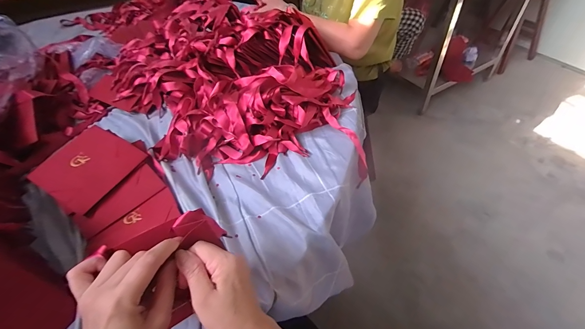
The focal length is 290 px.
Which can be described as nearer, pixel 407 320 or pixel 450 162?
pixel 407 320

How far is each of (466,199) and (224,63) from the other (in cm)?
127.7

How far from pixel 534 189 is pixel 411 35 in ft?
3.259

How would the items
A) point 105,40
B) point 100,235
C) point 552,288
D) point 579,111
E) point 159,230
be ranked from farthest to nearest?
1. point 579,111
2. point 552,288
3. point 105,40
4. point 100,235
5. point 159,230

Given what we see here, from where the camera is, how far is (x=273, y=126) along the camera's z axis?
53.8cm

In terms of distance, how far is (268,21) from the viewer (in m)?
0.669

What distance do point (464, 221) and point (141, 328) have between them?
1.411 m

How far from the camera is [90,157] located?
1.671 ft

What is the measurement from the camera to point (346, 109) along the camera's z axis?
631 millimetres

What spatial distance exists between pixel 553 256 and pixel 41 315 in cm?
170.5

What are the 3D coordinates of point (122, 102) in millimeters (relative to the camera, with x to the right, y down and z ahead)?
(-395, -145, 674)

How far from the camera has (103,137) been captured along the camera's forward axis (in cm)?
52.1

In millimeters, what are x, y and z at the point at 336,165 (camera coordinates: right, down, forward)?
(80, 2, 530)

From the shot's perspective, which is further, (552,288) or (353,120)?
(552,288)

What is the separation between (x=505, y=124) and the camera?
173.8 cm

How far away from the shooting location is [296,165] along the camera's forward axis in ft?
1.754

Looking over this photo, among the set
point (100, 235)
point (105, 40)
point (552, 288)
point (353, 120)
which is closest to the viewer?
point (100, 235)

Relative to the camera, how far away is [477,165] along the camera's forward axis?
1.567 metres

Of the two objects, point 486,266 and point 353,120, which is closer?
point 353,120

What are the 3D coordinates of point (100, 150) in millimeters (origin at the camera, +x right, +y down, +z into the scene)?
(-340, -24, 513)

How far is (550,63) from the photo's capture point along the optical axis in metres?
2.071

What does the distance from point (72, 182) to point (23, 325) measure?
21.6cm

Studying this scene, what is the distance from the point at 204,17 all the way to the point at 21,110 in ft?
1.437
